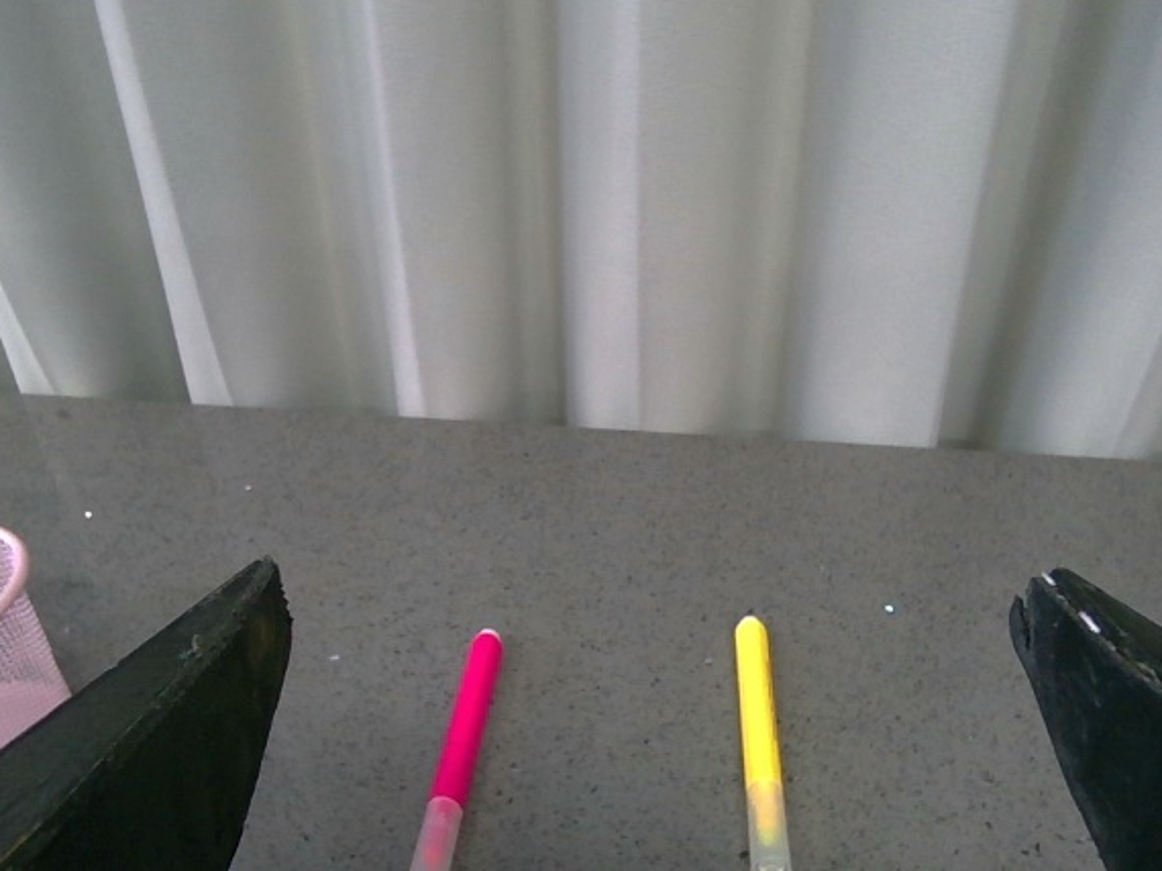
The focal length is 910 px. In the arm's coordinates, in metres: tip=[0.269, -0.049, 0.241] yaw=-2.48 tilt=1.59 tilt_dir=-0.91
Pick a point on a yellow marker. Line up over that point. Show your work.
Yellow marker: pixel (761, 759)
Going straight down, the gripper lands: below the picture
Offset right in the picture ≈ 0.067 m
Offset up in the picture ≈ 0.214 m
Picture right, in the arm's axes = (cos(yaw), sin(yaw)) = (cos(-2.48), sin(-2.48)) = (-0.789, -0.614)
Picture up, in the arm's axes = (-sin(yaw), cos(yaw)) = (0.614, -0.789)
Move = offset right · picture right + offset up · picture up = 0.067 · (-0.789, -0.614) + 0.214 · (0.614, -0.789) = (0.079, -0.210) m
New position = tip + move = (0.269, -0.049) + (0.079, -0.210) = (0.348, -0.259) m
Length of the move = √(0.079² + (-0.210)²) = 0.224 m
Lined up to begin with (within 0.02 m)? 0.224 ≥ 0.02, so no
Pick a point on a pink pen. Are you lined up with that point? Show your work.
Pink pen: pixel (467, 712)
Going straight down, the gripper lands: below the picture
Offset right in the picture ≈ -0.072 m
Offset up in the picture ≈ 0.236 m
Picture right, in the arm's axes = (cos(yaw), sin(yaw)) = (cos(-2.48), sin(-2.48)) = (-0.789, -0.614)
Picture up, in the arm's axes = (-sin(yaw), cos(yaw)) = (0.614, -0.789)
Move = offset right · picture right + offset up · picture up = -0.072 · (-0.789, -0.614) + 0.236 · (0.614, -0.789) = (0.202, -0.142) m
New position = tip + move = (0.269, -0.049) + (0.202, -0.142) = (0.471, -0.191) m
Length of the move = √(0.202² + (-0.142)²) = 0.247 m
Lined up (within 0.02 m)? 0.247 ≥ 0.02, so no
